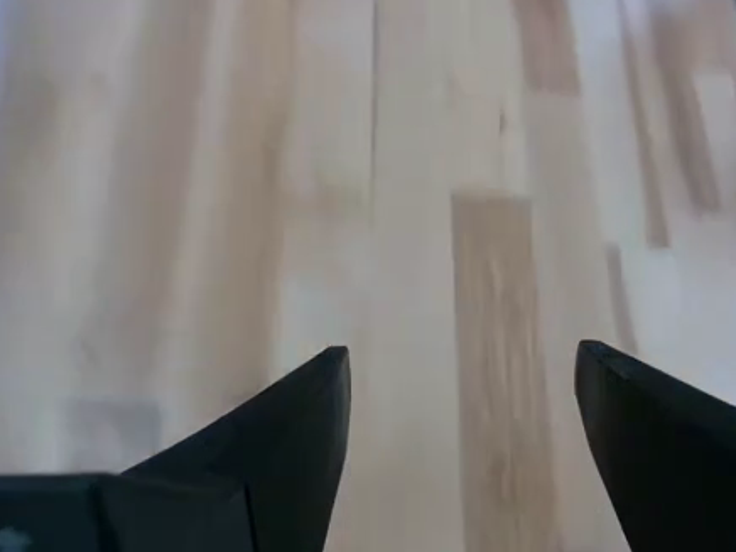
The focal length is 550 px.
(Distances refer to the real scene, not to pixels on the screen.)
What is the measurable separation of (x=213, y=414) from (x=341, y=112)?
0.559ft

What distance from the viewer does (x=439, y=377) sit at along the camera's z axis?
0.263 meters

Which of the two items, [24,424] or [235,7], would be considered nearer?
[24,424]

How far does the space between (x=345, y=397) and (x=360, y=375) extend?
0.160 meters

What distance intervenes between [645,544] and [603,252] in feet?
0.804

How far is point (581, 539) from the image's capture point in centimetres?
24.8

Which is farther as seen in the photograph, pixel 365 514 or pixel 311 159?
pixel 311 159

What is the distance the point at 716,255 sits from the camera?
31.0 cm

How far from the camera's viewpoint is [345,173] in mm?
291

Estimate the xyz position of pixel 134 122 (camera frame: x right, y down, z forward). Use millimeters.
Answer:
(-116, -77, 281)

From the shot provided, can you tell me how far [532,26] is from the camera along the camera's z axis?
34.6 cm

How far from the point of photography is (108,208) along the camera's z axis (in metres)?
0.265

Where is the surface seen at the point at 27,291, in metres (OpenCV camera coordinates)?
(-0.147, 0.007, 0.248)

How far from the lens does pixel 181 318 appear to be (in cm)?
25.4

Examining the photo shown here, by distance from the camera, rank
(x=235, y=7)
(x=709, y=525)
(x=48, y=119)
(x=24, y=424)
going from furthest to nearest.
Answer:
(x=235, y=7)
(x=48, y=119)
(x=24, y=424)
(x=709, y=525)

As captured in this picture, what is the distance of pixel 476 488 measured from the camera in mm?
248

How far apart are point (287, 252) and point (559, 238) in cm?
14.8

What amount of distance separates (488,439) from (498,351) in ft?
0.142

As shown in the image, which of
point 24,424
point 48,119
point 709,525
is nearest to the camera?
point 709,525

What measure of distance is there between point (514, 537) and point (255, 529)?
219mm

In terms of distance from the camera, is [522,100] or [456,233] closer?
[456,233]

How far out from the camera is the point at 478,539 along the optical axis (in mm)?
241

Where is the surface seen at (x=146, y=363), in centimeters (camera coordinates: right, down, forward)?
(-9.6, 3.8, 24.5)
